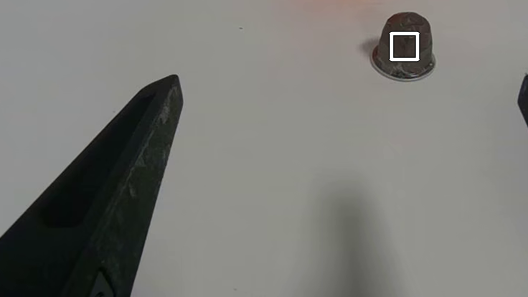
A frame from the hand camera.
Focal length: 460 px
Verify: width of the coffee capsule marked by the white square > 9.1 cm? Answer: No.
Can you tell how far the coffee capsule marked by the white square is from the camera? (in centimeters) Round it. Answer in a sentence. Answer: The depth at the coffee capsule marked by the white square is 27 cm.
